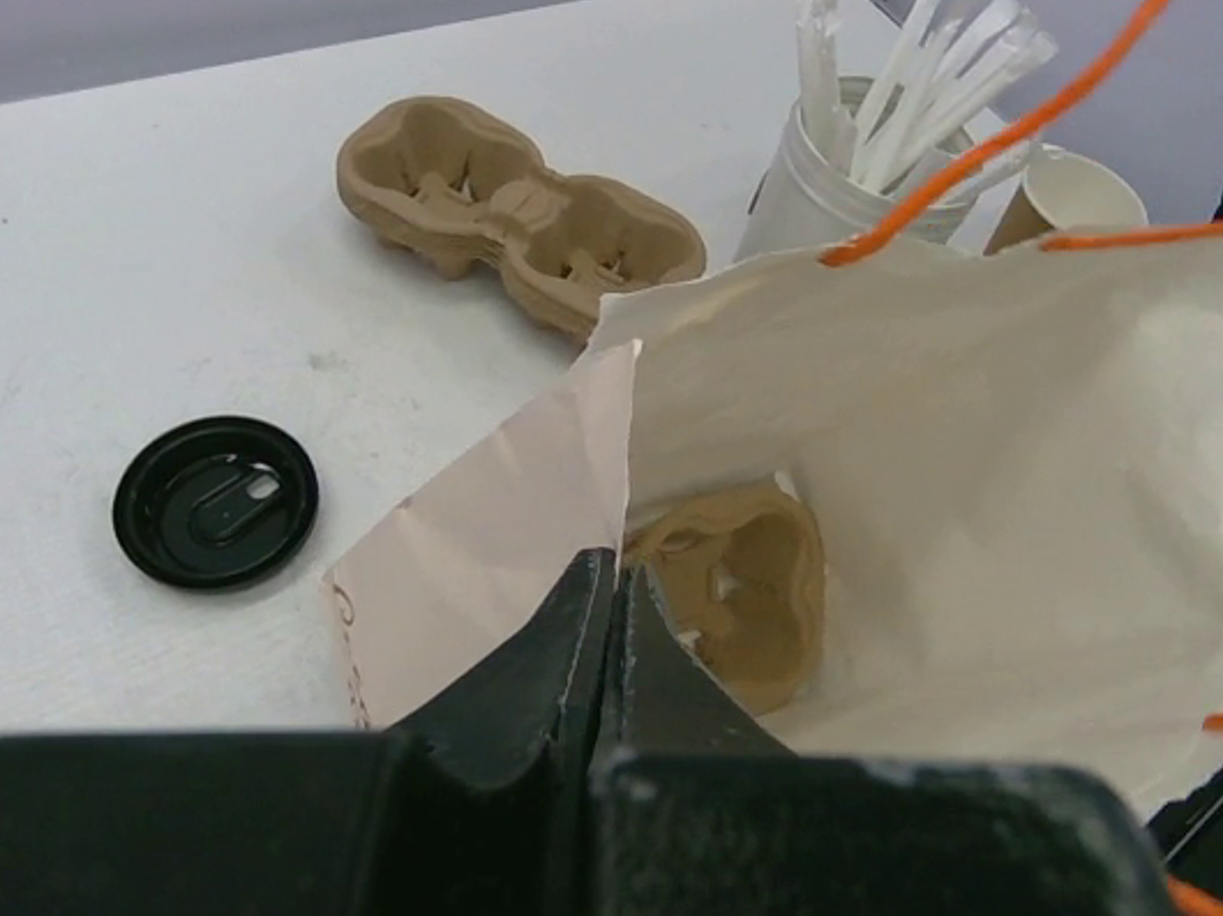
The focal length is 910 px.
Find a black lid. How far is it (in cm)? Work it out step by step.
Location: (218, 499)
Endpoints: (114, 504), (317, 504)
Apparent size = 317 - 114 = 203 px
Actual size ≈ 9.0 cm
Depth = focal length · actual size / apparent size = 910 · 9.0 / 203 = 40.3 cm
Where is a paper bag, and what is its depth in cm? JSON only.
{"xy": [1053, 458], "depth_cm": 30.0}
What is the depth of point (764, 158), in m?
0.687
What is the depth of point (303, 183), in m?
0.570
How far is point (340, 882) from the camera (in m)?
0.032
